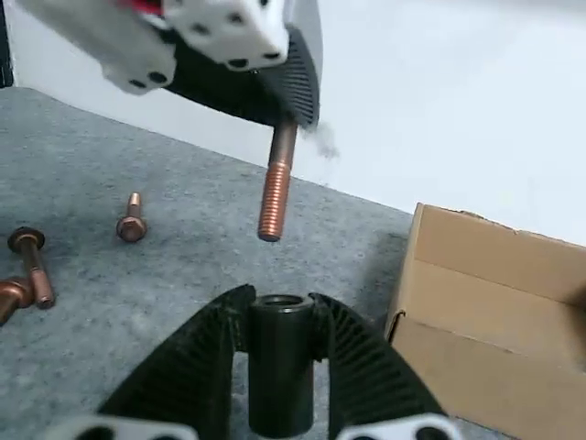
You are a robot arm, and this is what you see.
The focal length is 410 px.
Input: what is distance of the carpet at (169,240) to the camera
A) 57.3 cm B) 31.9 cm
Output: B)
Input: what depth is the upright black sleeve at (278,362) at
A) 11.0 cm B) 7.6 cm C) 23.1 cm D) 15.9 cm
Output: A)
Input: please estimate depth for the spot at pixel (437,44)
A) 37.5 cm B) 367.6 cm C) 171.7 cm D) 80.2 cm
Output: A)
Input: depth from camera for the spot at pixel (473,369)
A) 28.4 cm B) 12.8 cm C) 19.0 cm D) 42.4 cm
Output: C)
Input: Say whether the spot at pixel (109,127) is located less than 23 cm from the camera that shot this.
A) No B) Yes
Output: A)
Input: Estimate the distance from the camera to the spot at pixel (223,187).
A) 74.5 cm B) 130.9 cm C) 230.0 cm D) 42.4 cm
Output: D)
